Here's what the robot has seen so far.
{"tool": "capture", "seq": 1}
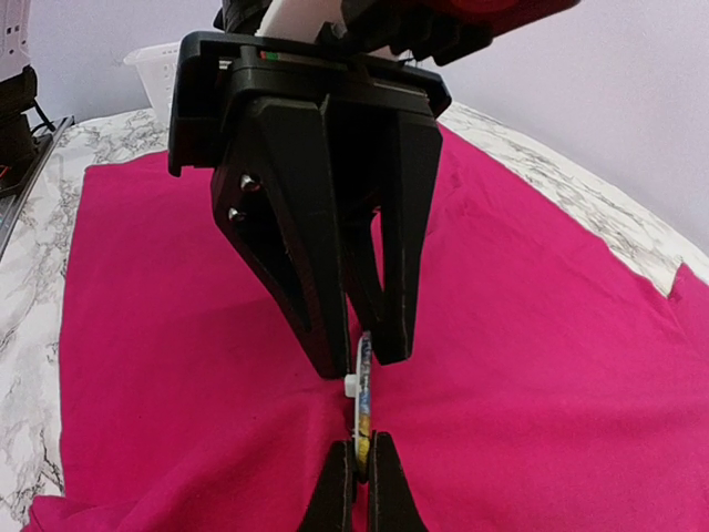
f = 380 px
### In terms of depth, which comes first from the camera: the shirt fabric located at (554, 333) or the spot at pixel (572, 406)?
The spot at pixel (572, 406)

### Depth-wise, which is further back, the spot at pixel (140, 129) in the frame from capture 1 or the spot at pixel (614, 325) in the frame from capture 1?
The spot at pixel (140, 129) in the frame from capture 1

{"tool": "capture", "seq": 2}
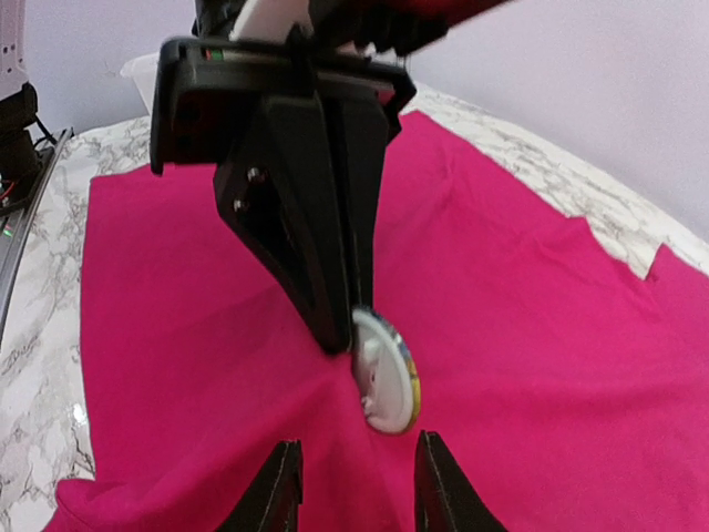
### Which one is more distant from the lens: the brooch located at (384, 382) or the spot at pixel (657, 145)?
The spot at pixel (657, 145)

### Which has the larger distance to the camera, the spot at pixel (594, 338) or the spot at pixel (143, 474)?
The spot at pixel (594, 338)

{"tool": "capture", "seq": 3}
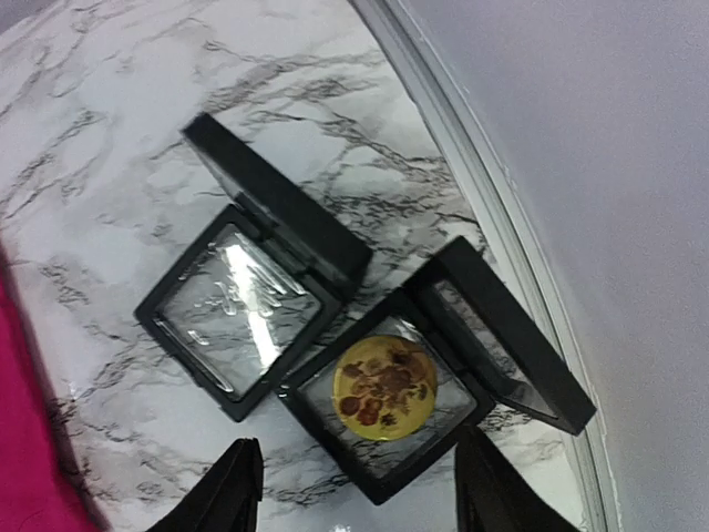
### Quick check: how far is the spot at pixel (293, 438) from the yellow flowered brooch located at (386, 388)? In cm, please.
4.9 cm

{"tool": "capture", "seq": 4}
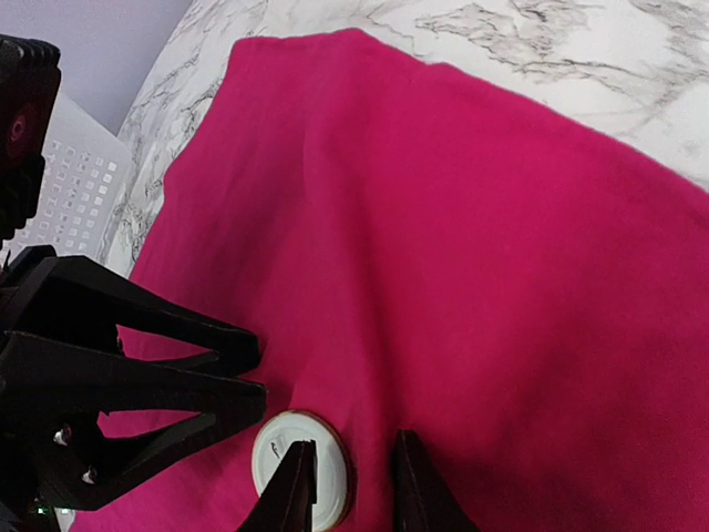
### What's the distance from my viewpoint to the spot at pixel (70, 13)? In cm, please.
33.6 cm

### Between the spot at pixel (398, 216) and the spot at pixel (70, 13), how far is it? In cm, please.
54.0 cm

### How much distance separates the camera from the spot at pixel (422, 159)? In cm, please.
11.4 cm

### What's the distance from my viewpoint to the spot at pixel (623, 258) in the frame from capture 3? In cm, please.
15.6 cm

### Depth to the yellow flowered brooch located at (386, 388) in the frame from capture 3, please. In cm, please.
14.7 cm

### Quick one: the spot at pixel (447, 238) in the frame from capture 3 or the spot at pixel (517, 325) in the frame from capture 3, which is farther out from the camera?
The spot at pixel (447, 238) in the frame from capture 3

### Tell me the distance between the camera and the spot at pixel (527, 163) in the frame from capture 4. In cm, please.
9.3 cm

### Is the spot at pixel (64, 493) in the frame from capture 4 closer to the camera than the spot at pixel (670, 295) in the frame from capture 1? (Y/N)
Y

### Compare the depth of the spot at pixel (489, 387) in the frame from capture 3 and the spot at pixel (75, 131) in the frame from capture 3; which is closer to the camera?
The spot at pixel (489, 387) in the frame from capture 3

